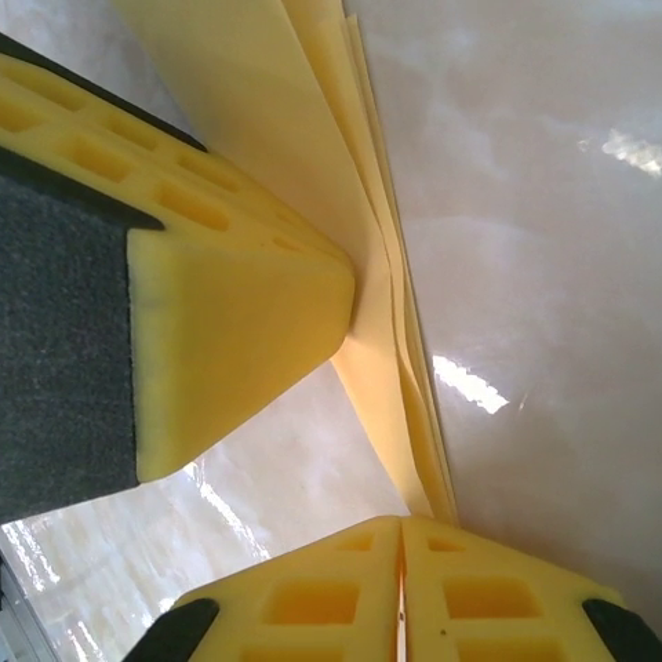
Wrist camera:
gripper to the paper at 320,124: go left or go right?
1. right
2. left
2. left
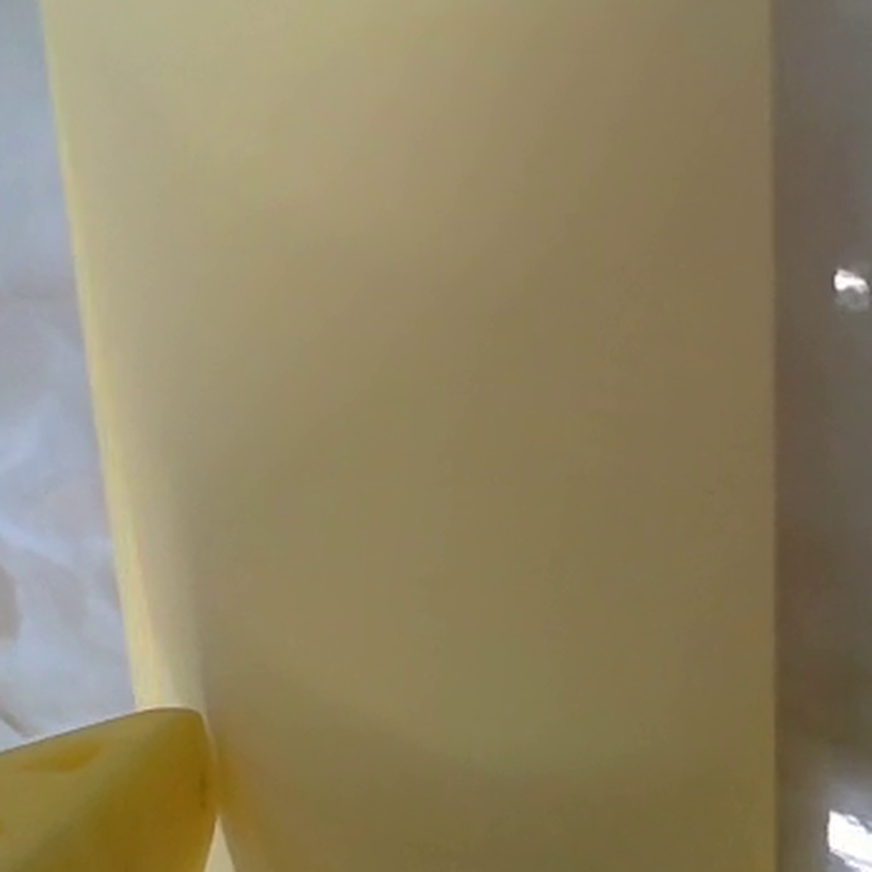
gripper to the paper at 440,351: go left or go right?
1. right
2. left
2. left
